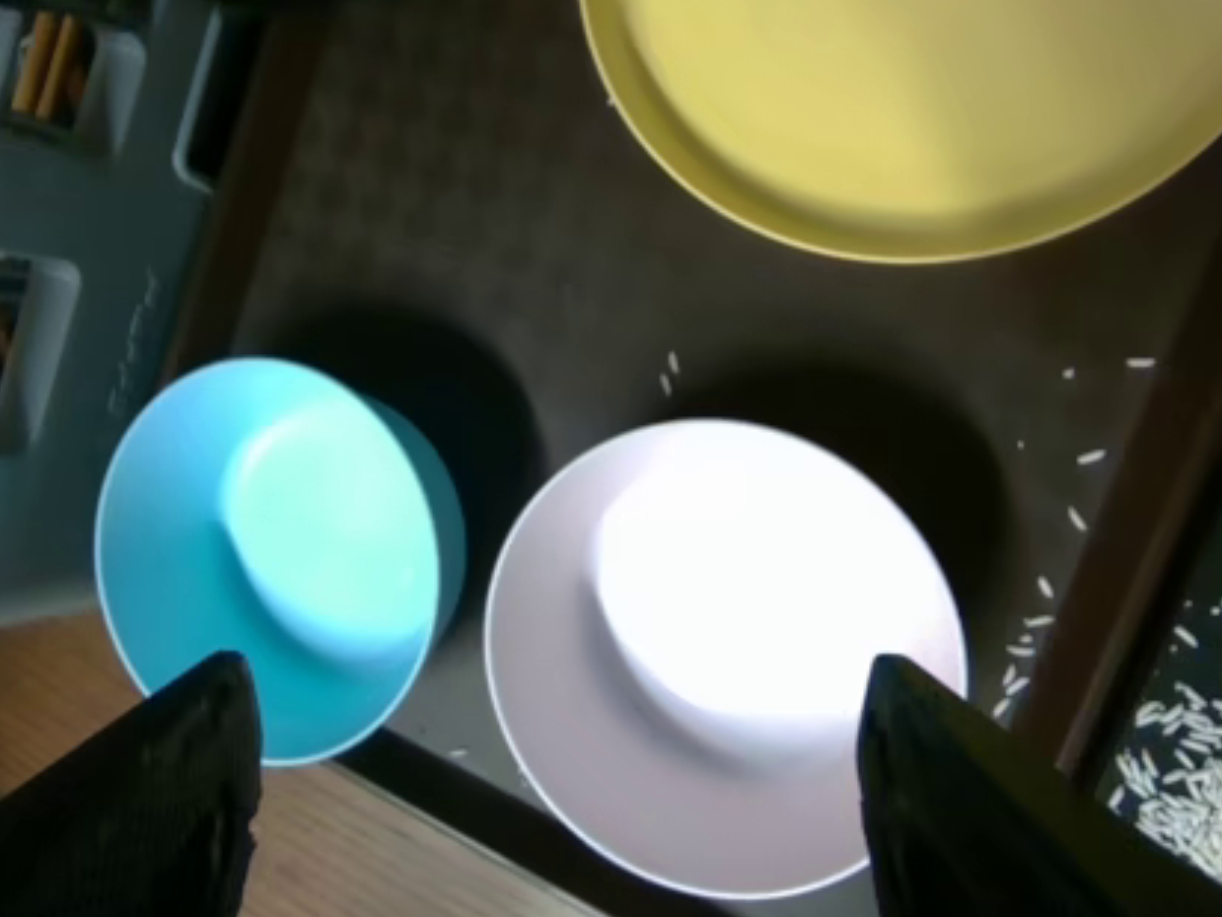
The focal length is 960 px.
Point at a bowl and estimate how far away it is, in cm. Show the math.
Position in the image: (717, 569)
Opposite edges: (601, 851), (828, 452)
Size in pixels = √((828 - 601)² + (851 - 452)²) = 459 px
True size ≈ 12.1 cm
Distance from the camera = focal length · true size / size in pixels = 960 · 12.1 / 459 = 25.3 cm
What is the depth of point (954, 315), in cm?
26.2
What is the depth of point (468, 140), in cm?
30.8
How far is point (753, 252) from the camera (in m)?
0.28
